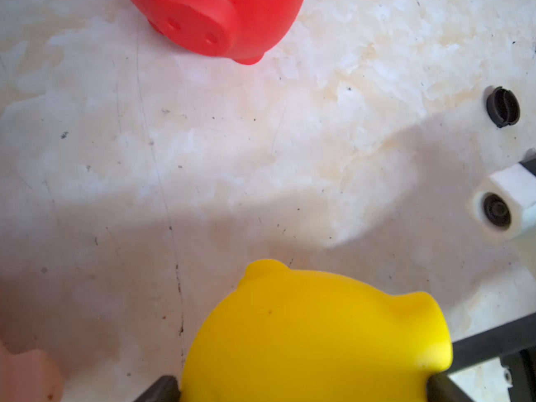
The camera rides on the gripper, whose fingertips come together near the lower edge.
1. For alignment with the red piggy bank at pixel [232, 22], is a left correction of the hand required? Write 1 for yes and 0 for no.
1
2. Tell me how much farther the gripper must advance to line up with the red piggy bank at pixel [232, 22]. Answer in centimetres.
9.0 cm
